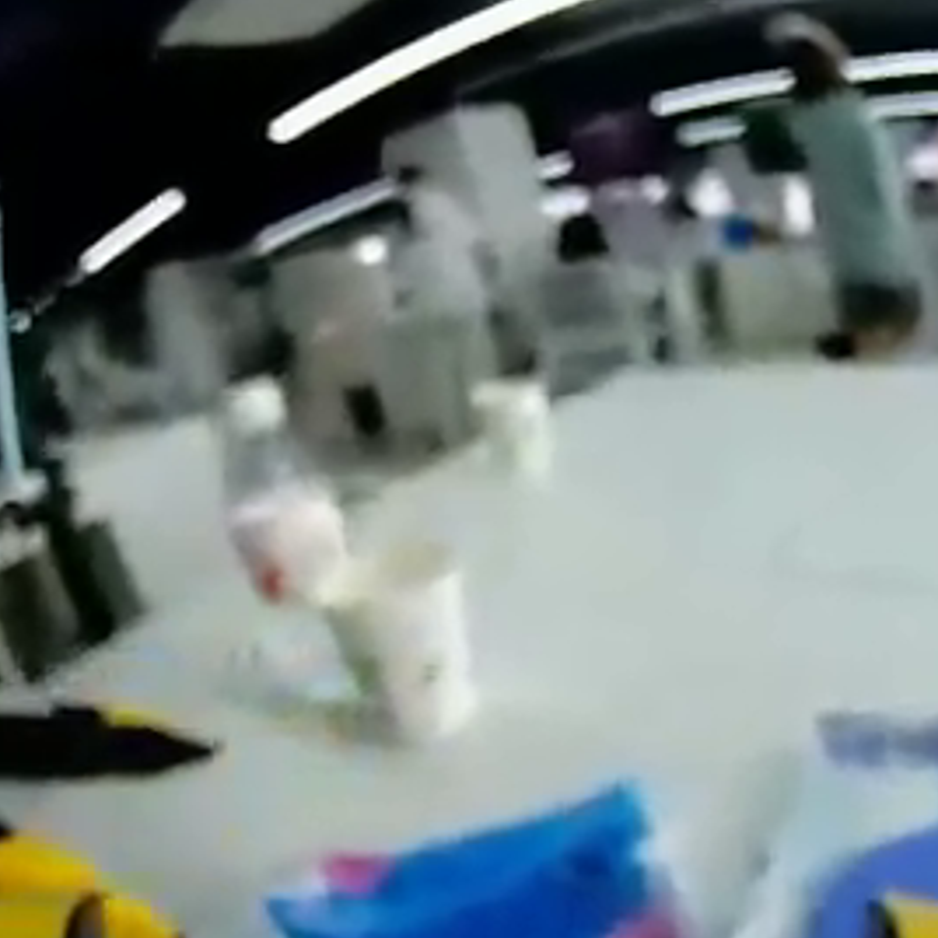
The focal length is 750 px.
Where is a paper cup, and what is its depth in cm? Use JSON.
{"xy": [393, 607], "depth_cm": 32.1}
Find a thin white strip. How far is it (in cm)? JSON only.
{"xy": [162, 204], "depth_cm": 445.1}
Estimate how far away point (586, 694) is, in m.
0.359
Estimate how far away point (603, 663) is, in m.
0.381
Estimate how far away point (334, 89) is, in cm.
391.1
